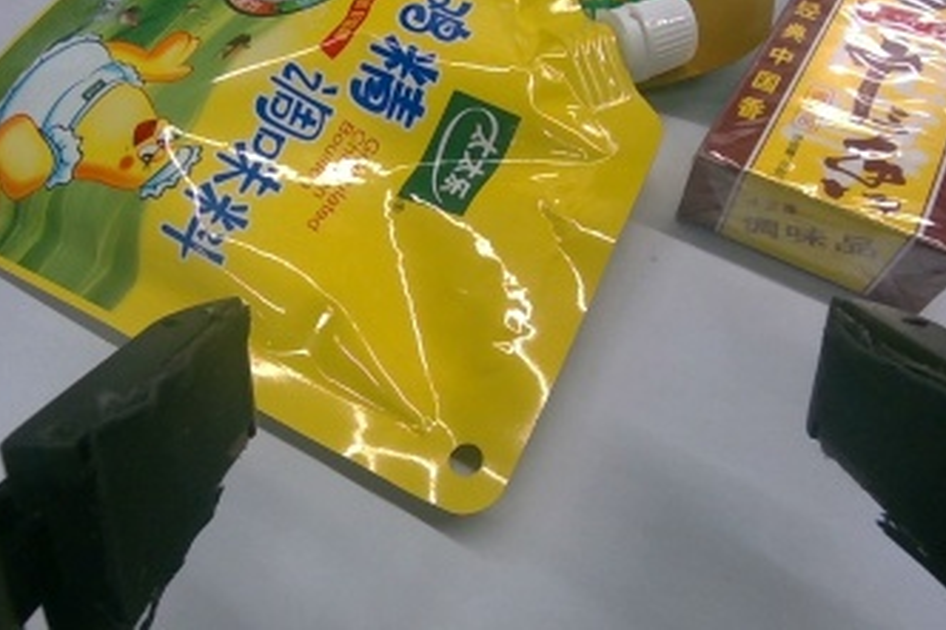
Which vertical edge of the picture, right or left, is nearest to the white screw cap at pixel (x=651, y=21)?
Right.
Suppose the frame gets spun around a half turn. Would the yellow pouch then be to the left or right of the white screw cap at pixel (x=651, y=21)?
Right.
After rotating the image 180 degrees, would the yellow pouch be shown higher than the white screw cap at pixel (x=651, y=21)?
Yes.
